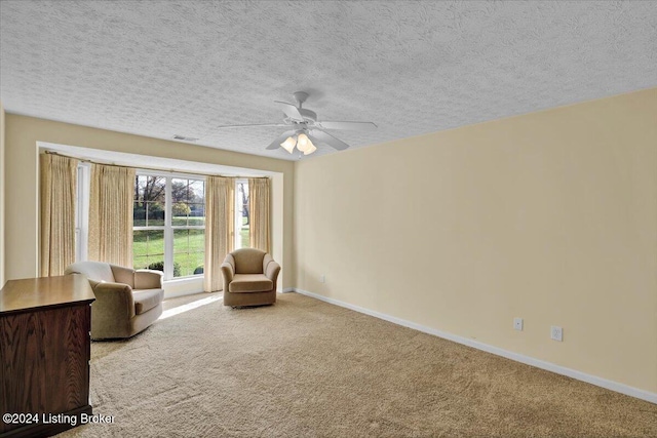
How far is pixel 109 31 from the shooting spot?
183 centimetres

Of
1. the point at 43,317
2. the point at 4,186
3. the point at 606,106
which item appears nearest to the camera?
the point at 43,317

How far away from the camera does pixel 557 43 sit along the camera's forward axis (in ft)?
6.28

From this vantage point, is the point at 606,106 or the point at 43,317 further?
the point at 606,106

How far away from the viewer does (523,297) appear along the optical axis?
3242mm

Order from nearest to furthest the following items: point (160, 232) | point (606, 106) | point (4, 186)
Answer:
1. point (606, 106)
2. point (4, 186)
3. point (160, 232)

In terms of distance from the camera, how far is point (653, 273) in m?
2.55

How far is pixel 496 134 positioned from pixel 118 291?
4520 millimetres

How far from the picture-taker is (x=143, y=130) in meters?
3.91

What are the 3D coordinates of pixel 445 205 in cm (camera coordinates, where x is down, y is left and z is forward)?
(-16, -141, 387)

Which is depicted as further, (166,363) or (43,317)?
(166,363)

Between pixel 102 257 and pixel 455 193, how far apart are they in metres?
5.03

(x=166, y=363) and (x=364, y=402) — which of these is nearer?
(x=364, y=402)

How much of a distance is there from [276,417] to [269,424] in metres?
0.08

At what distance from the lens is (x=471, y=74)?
7.71 ft

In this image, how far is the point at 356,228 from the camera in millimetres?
4914

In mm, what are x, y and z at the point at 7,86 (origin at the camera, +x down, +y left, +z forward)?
(-1077, 2610, 2607)

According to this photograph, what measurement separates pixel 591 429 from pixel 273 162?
5077 mm

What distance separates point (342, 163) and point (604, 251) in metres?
3.39

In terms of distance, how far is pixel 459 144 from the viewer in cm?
372

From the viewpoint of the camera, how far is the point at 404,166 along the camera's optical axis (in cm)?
428

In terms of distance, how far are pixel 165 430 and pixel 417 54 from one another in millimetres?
2990

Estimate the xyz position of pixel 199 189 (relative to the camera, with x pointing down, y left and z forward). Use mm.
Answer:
(-561, 2426, 6035)
